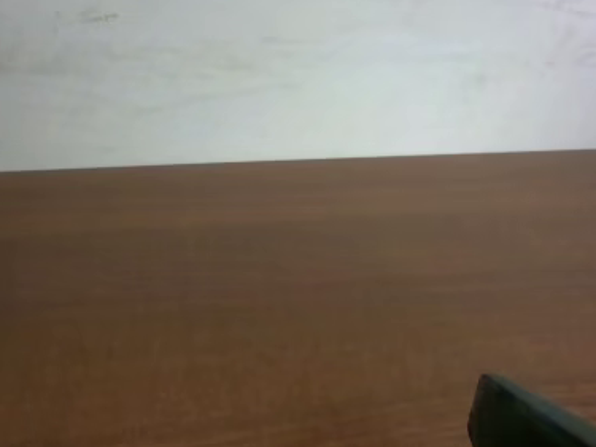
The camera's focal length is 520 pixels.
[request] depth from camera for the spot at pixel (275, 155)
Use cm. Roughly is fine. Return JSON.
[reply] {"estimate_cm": 64}
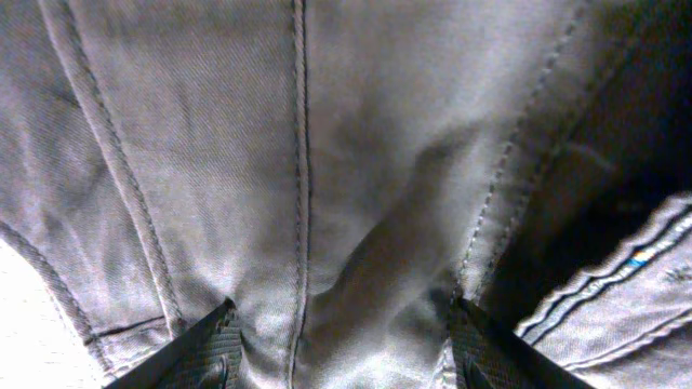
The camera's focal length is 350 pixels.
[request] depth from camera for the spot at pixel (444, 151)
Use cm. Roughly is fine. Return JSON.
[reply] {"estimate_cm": 8}
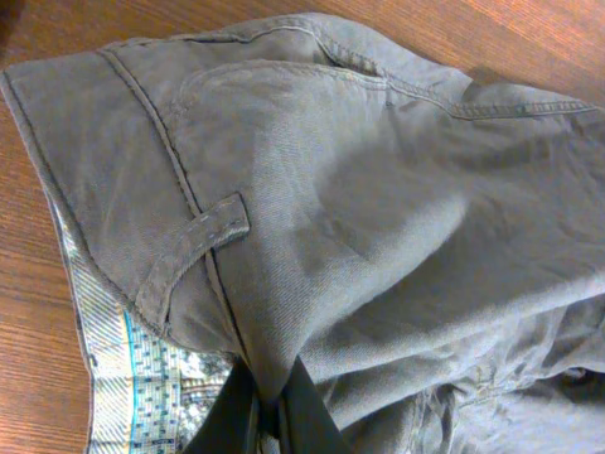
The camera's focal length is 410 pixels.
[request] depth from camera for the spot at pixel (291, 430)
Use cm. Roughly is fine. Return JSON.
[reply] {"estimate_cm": 6}
